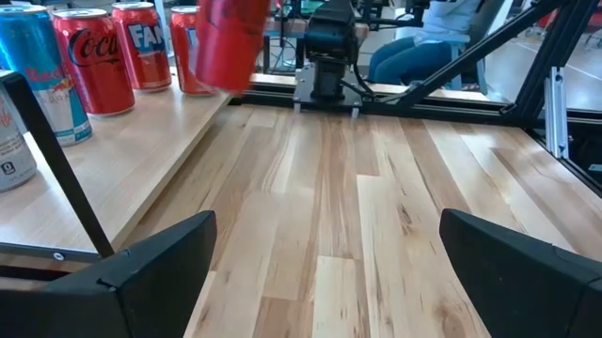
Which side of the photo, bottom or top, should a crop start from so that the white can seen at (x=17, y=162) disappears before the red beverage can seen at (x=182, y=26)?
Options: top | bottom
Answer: bottom
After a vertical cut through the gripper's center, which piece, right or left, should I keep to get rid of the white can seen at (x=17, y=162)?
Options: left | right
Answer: right
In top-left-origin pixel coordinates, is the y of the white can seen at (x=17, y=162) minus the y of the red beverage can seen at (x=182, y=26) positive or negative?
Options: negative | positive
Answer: positive
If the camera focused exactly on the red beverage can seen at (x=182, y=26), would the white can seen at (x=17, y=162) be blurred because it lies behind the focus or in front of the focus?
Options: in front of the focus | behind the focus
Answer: in front of the focus
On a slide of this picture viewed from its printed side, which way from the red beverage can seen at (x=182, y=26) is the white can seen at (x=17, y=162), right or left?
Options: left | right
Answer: left
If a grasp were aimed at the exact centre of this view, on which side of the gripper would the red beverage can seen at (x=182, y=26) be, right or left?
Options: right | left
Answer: left
